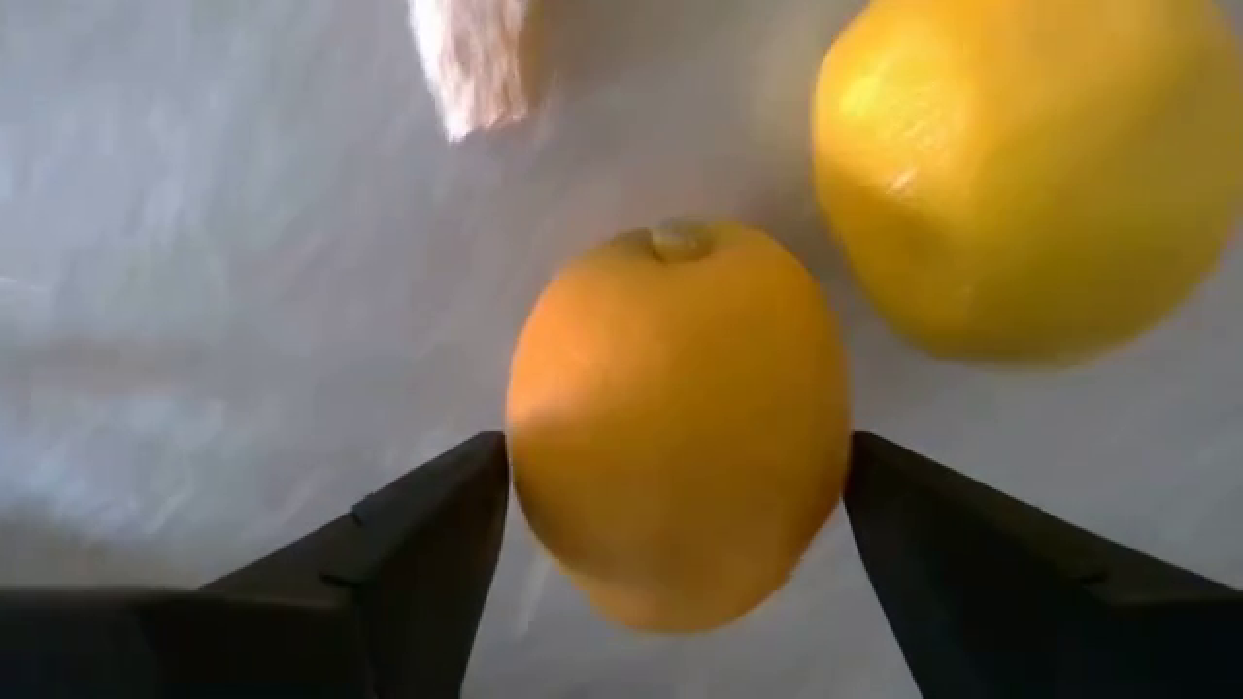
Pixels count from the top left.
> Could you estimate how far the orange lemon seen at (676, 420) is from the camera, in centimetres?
8.4cm
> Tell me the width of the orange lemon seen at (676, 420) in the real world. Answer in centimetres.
5.1cm
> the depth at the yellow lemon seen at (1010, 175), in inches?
2.9in
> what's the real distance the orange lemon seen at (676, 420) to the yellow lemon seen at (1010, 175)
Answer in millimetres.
50mm
